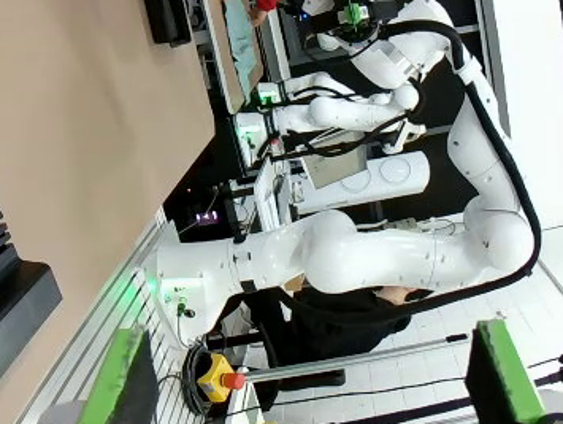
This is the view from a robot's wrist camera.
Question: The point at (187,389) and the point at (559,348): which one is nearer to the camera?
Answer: point at (187,389)

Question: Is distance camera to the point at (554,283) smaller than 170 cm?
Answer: nope

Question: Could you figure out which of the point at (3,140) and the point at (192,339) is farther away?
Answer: point at (192,339)

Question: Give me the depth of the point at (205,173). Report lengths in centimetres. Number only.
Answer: 216

